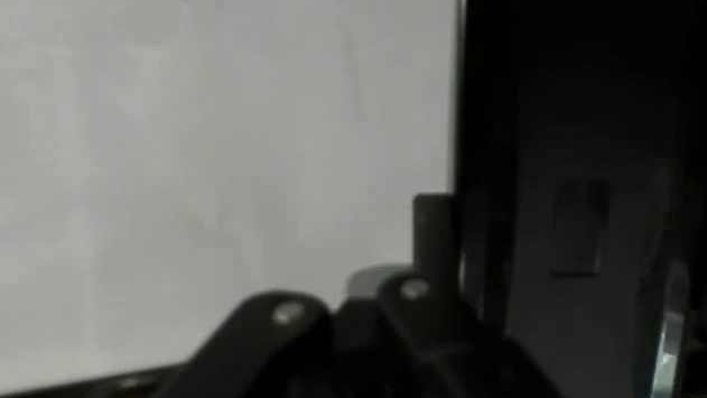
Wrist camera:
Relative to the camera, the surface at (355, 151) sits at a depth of 27 cm.
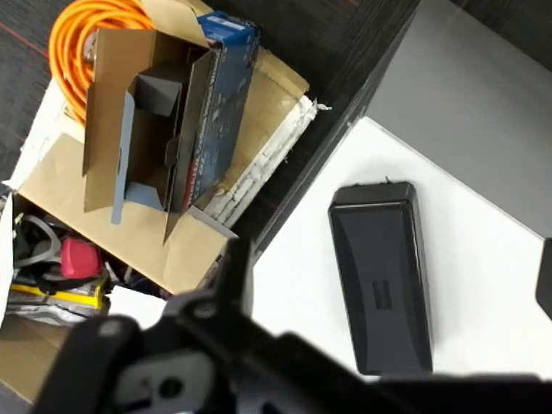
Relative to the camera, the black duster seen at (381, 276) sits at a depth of 31 cm.
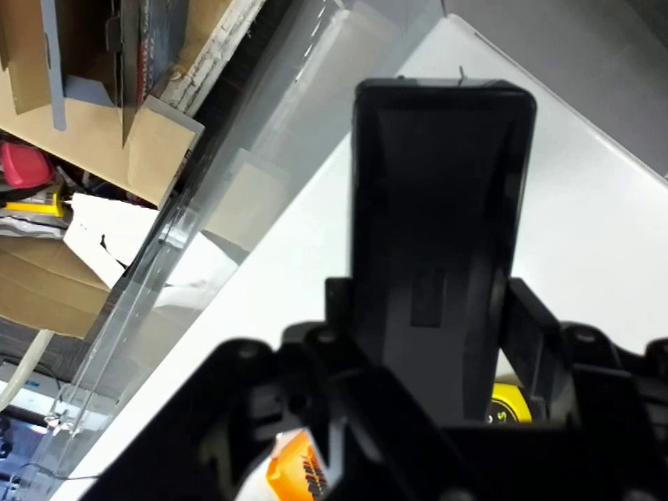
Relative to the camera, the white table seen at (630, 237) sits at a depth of 24 cm.
